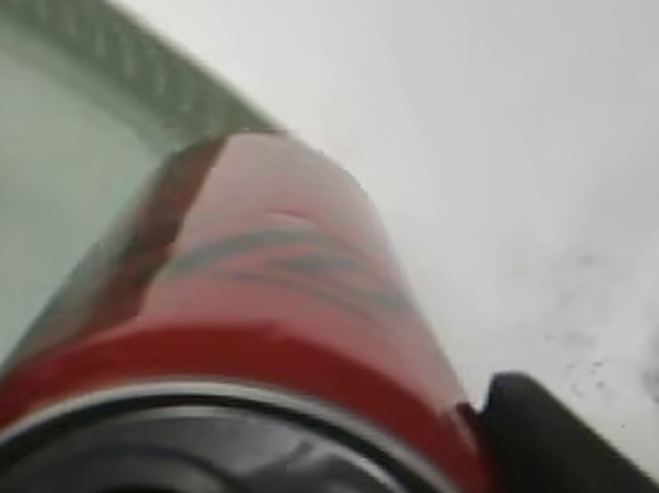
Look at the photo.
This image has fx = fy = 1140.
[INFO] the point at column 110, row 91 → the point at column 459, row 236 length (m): 0.132
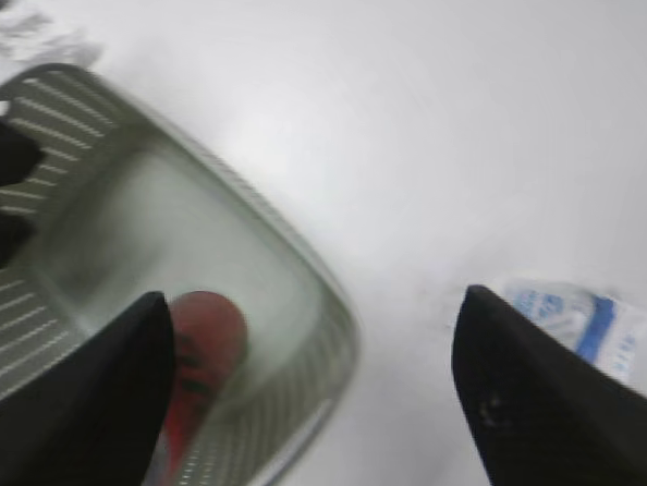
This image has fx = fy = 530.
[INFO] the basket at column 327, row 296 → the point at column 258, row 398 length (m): 0.082
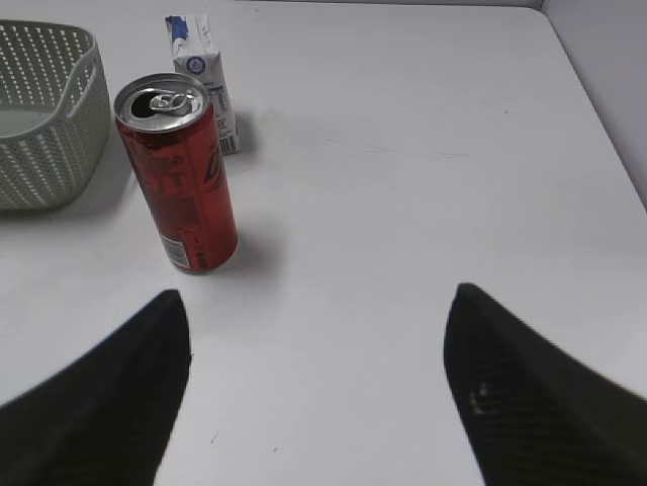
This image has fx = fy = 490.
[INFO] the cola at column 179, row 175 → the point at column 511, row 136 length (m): 0.328
